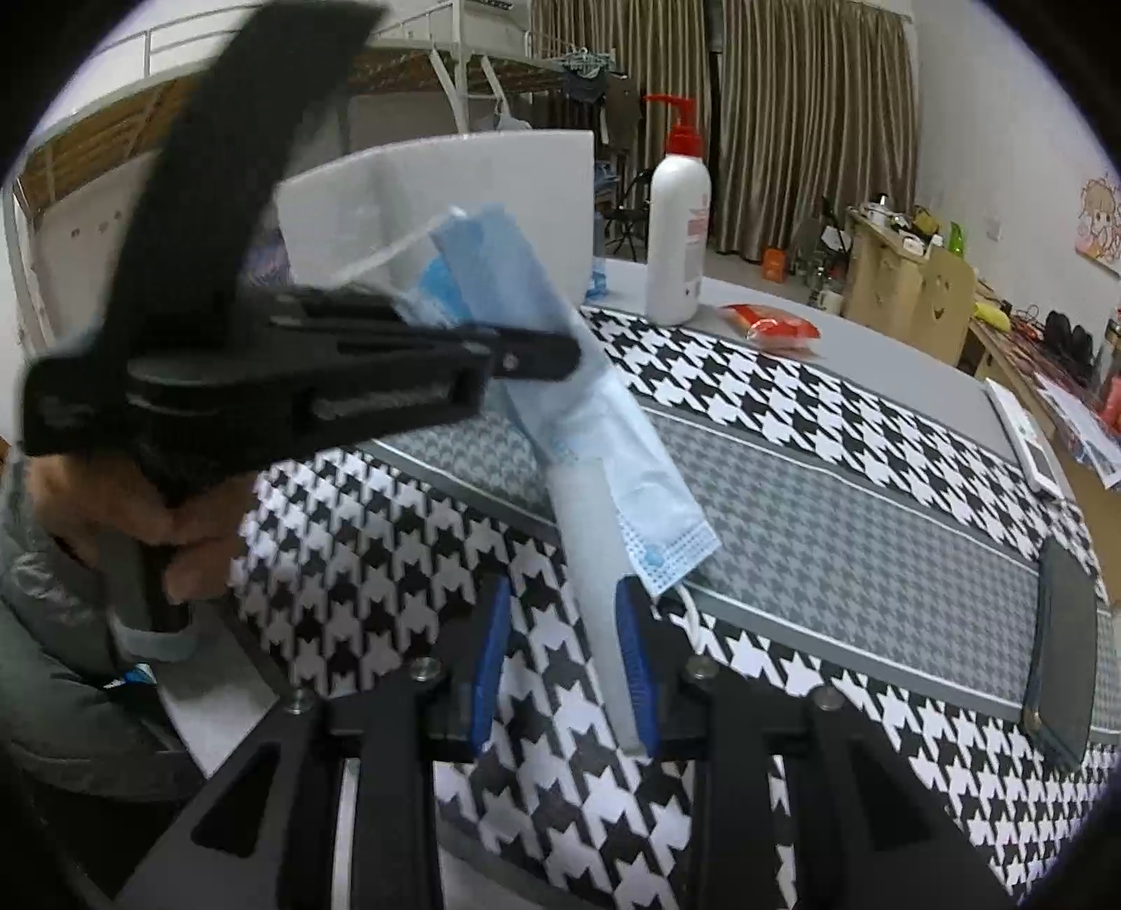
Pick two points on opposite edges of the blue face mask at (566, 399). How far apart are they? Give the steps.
Actual span ~ 4.6 cm
Endpoints: (522, 430), (612, 367)
Span in pixels = sqrt((612 - 522)**2 + (430 - 367)**2) = 110 px
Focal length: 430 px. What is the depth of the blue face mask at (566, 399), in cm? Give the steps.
Distance from the camera = focal length * actual span / span in pixels = 430 * 4.6 / 110 = 18.0 cm
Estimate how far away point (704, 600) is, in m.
0.160
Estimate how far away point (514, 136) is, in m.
0.186
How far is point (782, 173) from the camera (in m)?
2.411
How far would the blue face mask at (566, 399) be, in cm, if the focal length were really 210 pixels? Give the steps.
Distance from the camera = focal length * actual span / span in pixels = 210 * 4.6 / 110 = 8.8 cm
